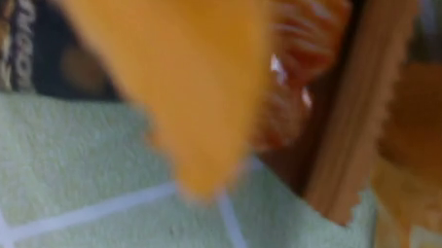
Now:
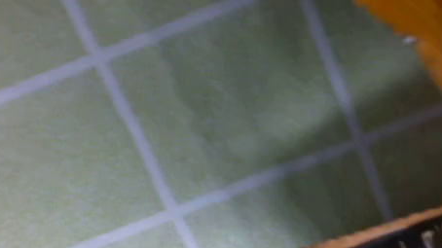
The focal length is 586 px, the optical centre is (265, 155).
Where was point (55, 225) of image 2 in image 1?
out of view
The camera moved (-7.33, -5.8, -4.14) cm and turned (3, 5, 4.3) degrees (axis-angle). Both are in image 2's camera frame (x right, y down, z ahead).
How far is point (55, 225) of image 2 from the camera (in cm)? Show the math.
Match in image 1: out of view, so can't triangulate
Depth ≈ 14.7 cm
